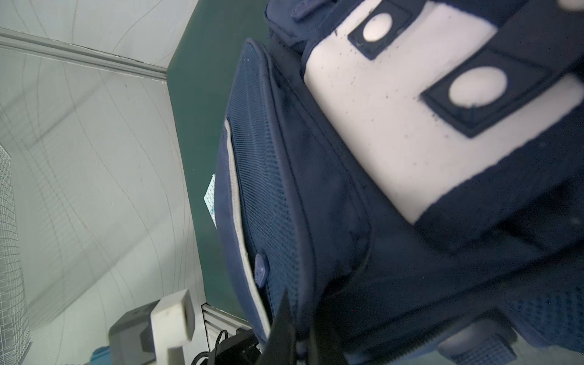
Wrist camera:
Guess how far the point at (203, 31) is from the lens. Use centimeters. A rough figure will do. Approximately 48 centimetres.
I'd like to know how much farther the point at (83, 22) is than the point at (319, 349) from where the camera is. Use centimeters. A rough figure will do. Approximately 42 centimetres.
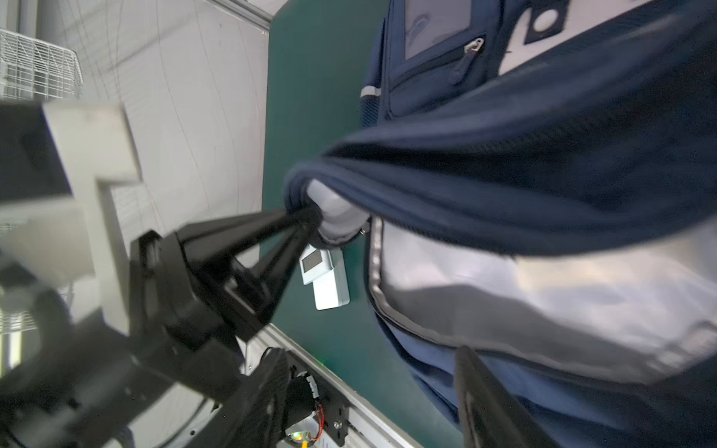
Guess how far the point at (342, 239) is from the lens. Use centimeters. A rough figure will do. Approximately 22 centimetres.
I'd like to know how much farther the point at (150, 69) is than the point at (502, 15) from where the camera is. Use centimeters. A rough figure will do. Approximately 31 centimetres.
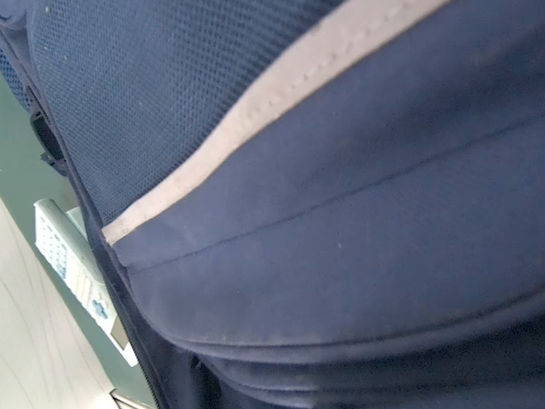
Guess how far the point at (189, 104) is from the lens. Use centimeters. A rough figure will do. Approximately 9 centimetres.
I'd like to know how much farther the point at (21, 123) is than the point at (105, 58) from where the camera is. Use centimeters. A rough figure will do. Approximately 30 centimetres.
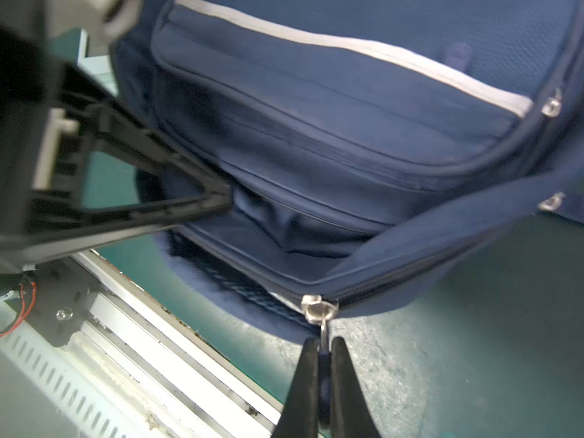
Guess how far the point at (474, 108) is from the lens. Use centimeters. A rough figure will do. Approximately 9 centimetres.
